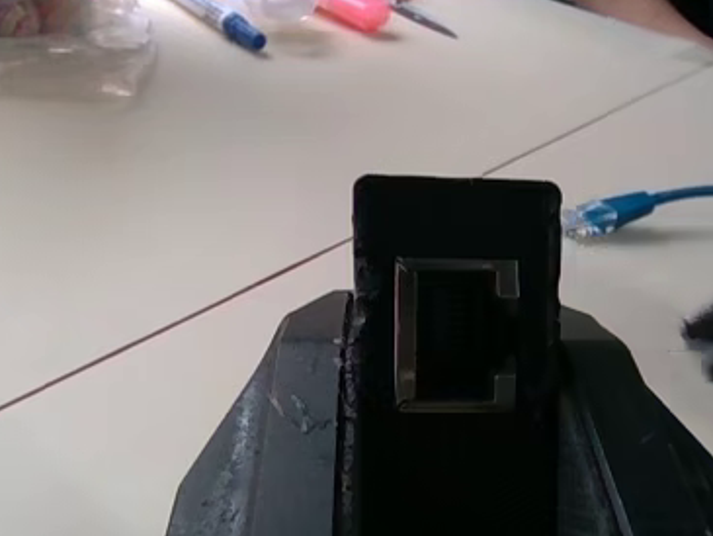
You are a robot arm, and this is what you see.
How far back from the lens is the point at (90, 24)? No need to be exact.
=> The distance from the camera to the point at (90, 24) is 38cm.
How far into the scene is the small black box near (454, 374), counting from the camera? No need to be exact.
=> The camera sees the small black box near (454, 374) at a depth of 7cm.
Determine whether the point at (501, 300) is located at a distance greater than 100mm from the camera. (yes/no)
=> no
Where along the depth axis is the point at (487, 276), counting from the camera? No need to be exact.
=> The z-distance from the camera to the point at (487, 276) is 8cm.
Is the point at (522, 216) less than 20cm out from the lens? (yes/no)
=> yes
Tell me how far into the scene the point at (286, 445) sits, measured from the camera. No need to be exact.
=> From the viewpoint of this photo, the point at (286, 445) is 7cm away.
